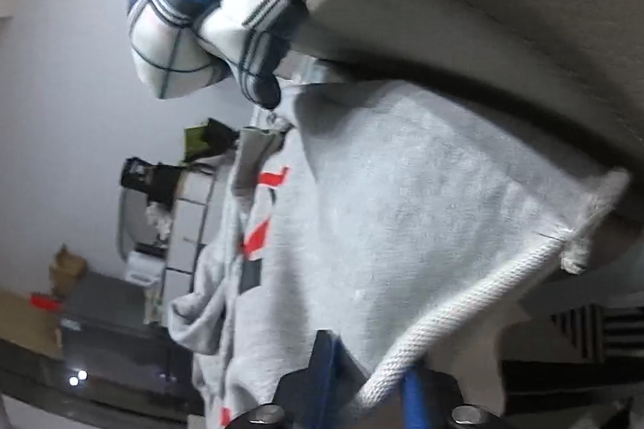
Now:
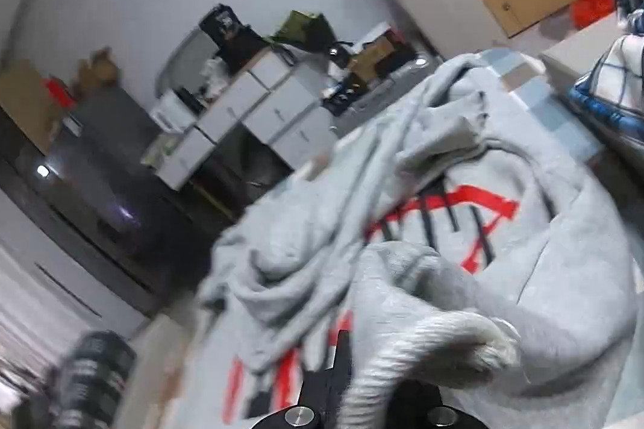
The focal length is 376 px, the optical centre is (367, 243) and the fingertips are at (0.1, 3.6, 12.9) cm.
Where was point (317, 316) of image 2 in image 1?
[230, 323]
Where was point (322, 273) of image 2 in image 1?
[226, 294]
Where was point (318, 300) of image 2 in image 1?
[229, 312]
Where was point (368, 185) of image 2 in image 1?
[232, 215]
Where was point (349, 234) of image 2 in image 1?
[229, 254]
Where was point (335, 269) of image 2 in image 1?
[231, 284]
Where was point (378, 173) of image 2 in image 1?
[235, 202]
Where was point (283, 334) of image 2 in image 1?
[220, 352]
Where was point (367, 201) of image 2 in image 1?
[234, 225]
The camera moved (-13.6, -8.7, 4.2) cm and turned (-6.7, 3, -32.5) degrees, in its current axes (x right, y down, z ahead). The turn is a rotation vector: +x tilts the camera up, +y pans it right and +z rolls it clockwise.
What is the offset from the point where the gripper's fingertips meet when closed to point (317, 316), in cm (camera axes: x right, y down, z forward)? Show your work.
Match in image 1: (230, 323)
Lens distortion: too large to triangulate
Estimated depth: about 31.1 cm
Right of the camera: about -4.3 cm
Down from the camera: about 6.1 cm
From the fingertips = (right, down, depth) - fingertips = (-4.3, 6.1, 31.1) - (0.1, 3.6, 12.9) = (-4.4, 2.5, 18.2) cm
Is that point where the fingertips would close? no
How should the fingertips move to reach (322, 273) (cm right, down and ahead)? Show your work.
Match in image 1: (226, 294)
Lens distortion: too large to triangulate
Estimated depth: about 33.2 cm
Right of the camera = (x - centre x) * depth / focal length = (322 - 367) * 33.2 / 376 = -4.0 cm
Down from the camera = (y - centre y) * depth / focal length = (273 - 243) * 33.2 / 376 = 2.6 cm
From the fingertips = (right, down, depth) - fingertips = (-4.0, 2.6, 33.2) - (0.1, 3.6, 12.9) = (-4.1, -1.0, 20.3) cm
Is that point where the fingertips would close? no
